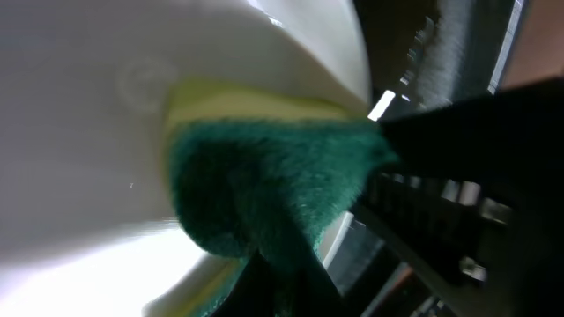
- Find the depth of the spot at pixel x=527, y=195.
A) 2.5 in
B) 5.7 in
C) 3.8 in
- A)
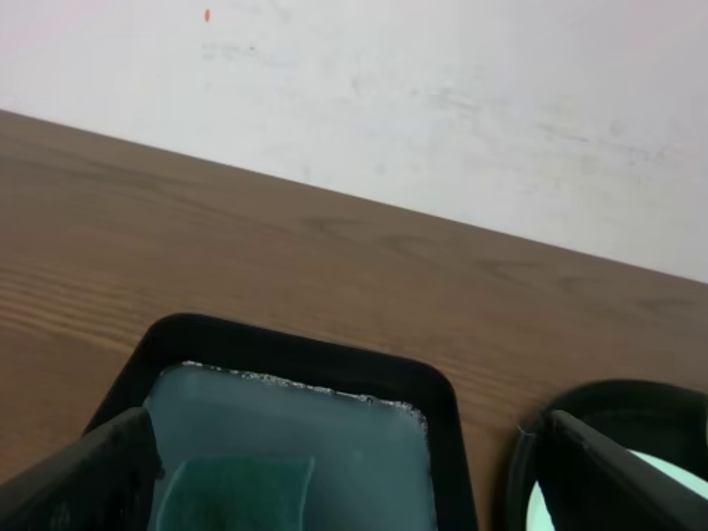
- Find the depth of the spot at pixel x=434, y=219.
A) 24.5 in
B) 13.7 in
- A)
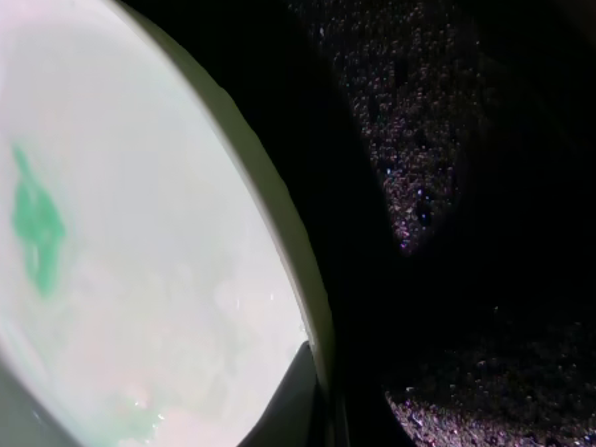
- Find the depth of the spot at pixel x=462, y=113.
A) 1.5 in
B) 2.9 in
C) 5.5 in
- B)
